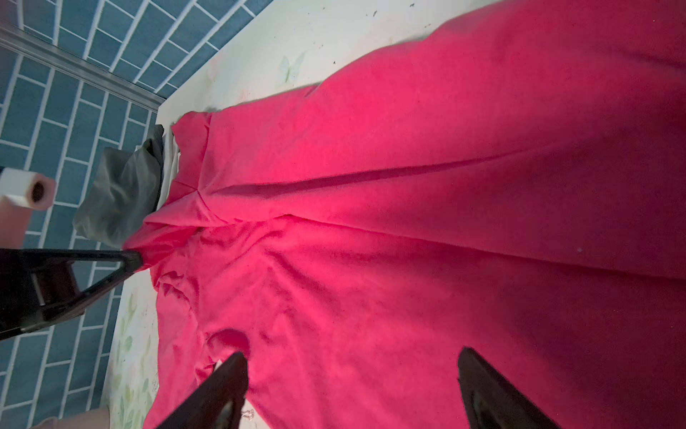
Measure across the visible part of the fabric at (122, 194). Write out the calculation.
Actual size ≈ 19.3 cm
Opposite edges: (101, 241), (147, 139)
Size in pixels = √((147 - 101)² + (241 - 139)²) = 112 px
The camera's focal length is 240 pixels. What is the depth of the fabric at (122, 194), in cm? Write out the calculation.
Distance from the camera = focal length × actual size / size in pixels = 240 × 19.3 / 112 = 41.4 cm
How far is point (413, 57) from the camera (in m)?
0.15
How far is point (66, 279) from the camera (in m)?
0.20
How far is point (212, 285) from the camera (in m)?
0.28
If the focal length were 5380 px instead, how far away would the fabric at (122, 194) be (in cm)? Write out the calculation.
Distance from the camera = focal length × actual size / size in pixels = 5380 × 19.3 / 112 = 927.1 cm
